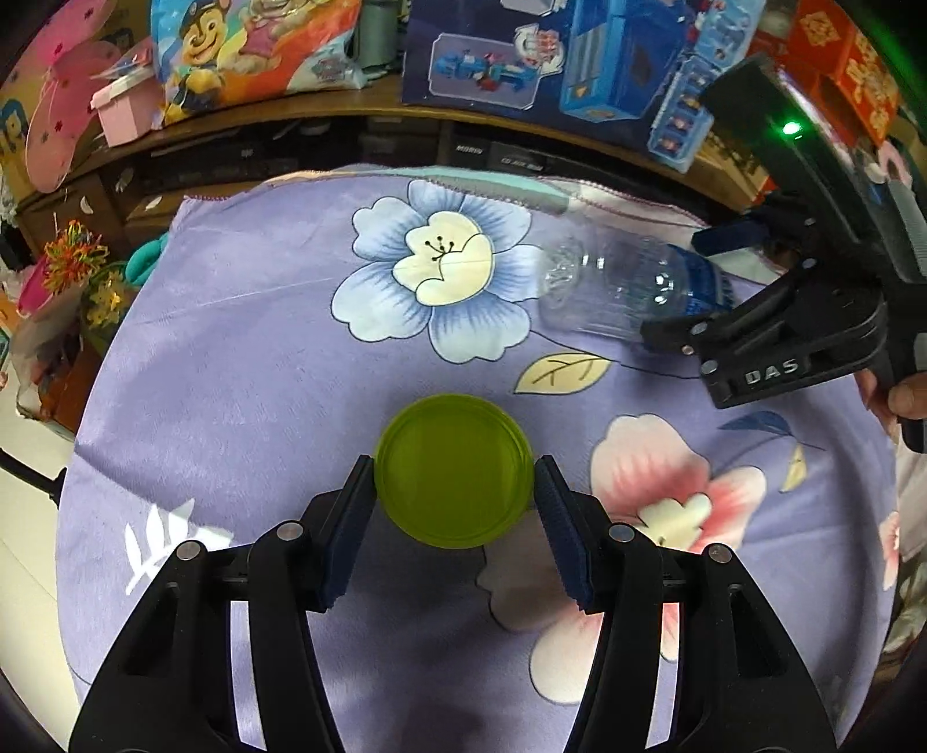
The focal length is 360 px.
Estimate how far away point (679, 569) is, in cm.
6.0
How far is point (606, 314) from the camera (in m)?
0.183
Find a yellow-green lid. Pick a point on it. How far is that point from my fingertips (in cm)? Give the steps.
Where the fingertips would meet: at (453, 468), depth ≈ 13.1 cm
Yellow-green lid: at (452, 471), depth ≈ 11.6 cm
Forward = object depth - fingertip depth = 11.6 - 13.1 = -1.5 cm
Right of the fingertips ≈ 0.0 cm
Down from the fingertips ≈ -0.3 cm
Total distance = sqrt(forward^2 + right^2 + down^2) = sqrt((-1.5)^2 + 0.0^2 + (-0.3)^2) = 1.5 cm
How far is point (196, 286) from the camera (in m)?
0.171
